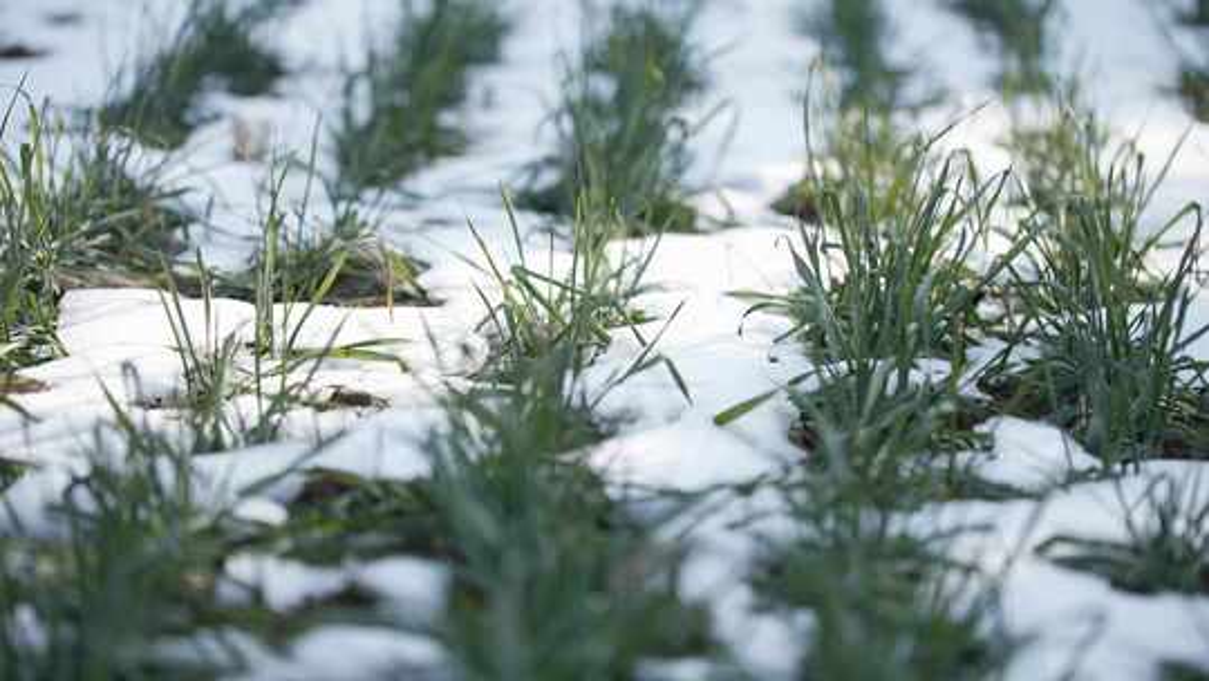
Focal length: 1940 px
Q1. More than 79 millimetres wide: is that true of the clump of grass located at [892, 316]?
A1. Yes.

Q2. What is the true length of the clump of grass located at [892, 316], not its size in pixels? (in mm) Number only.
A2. 230

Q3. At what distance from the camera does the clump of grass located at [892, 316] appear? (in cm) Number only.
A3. 124.3

